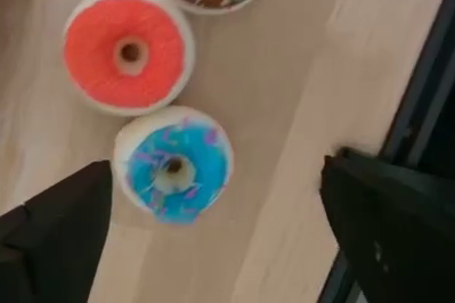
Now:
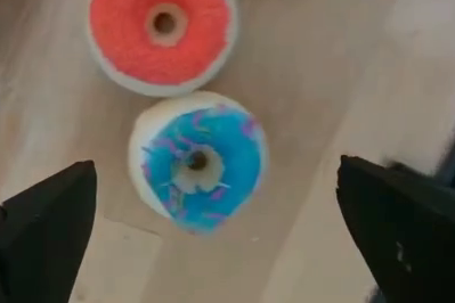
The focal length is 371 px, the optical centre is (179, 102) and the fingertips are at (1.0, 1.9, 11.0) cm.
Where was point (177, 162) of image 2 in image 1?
[155, 170]
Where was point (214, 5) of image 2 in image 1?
[170, 37]
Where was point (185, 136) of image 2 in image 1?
[158, 148]
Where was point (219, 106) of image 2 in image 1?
[184, 121]
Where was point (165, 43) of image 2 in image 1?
[132, 73]
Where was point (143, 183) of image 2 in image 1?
[128, 190]
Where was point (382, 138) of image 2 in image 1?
[331, 127]
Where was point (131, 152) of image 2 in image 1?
[116, 164]
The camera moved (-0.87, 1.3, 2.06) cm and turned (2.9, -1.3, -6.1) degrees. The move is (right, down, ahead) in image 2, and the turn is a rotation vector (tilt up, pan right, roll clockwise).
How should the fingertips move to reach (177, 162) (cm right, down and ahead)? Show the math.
In image 1: (155, 170)
Lens distortion: small
With the camera's turn undone = (155, 170) rotated by (-2.9, 1.3, 6.1) degrees = (155, 187)
Parallax in y = 187 - 162 = 25 px
Pixels from centre = 187 - 102 = 85 px
Depth = (focal length * move down - pixels from centre * move ahead) / parallax = (371 * 1.3 - 85 * 2.06) / 25 = (482.3 - 175.1) / 25 = 307.2 / 25 = 12.3 cm
Right of the camera = (x - centre x) * depth / focal length = (177 - 179) * 12.3 / 371 = -0.1 cm
Down from the camera = (y - centre y) * depth / focal length = (162 - 102) * 12.3 / 371 = 2.0 cm
Offset = (right, down, depth) - fingertips = (-0.1, 2.0, 12.3) - (1.0, 1.9, 11.0) = (-1.1, 0.1, 1.3) cm
Would the fingertips close on that exact spot? maybe
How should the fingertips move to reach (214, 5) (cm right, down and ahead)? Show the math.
In image 1: (170, 37)
Lens distortion: small
With the camera's turn undone = (170, 37) rotated by (-2.9, 1.3, 6.1) degrees = (184, 56)
Parallax in y = 56 - 5 = 51 px
Pixels from centre = 56 - 102 = -46 px
Depth = (focal length * move down - pixels from centre * move ahead) / parallax = (371 * 1.3 - (-46) * 2.06) / 51 = (482.3 - (-94.76)) / 51 = 577.06 / 51 = 11.3 cm
Right of the camera = (x - centre x) * depth / focal length = (214 - 179) * 11.3 / 371 = 1.1 cm
Down from the camera = (y - centre y) * depth / focal length = (5 - 102) * 11.3 / 371 = -3.0 cm
Offset = (right, down, depth) - fingertips = (1.1, -3.0, 11.3) - (1.0, 1.9, 11.0) = (0.1, -4.9, 0.3) cm
Would the fingertips close on that exact spot? no
